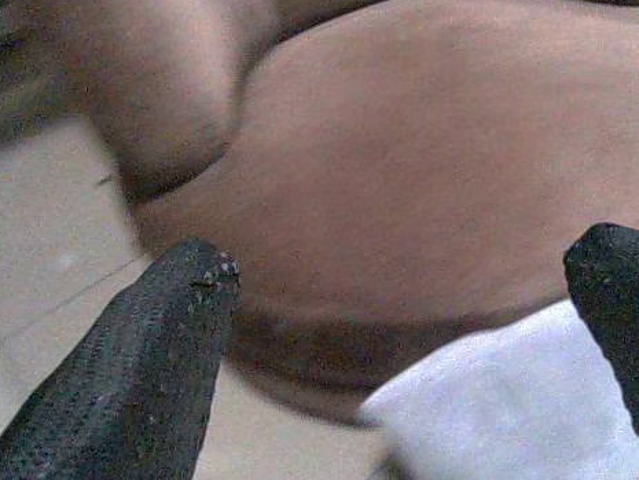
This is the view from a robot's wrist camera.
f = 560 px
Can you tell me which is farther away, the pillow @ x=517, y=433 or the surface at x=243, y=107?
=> The surface at x=243, y=107 is the farther one.
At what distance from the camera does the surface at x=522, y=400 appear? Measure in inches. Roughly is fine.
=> 16 inches, roughly.
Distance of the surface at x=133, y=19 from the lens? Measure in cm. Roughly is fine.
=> It's 46 centimeters away.
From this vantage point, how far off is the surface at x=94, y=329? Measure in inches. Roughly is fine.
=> Roughly 3 inches.
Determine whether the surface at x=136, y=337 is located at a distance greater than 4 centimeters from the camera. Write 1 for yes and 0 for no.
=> 1
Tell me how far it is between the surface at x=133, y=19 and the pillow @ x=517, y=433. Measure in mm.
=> Roughly 444 millimeters in a straight line.
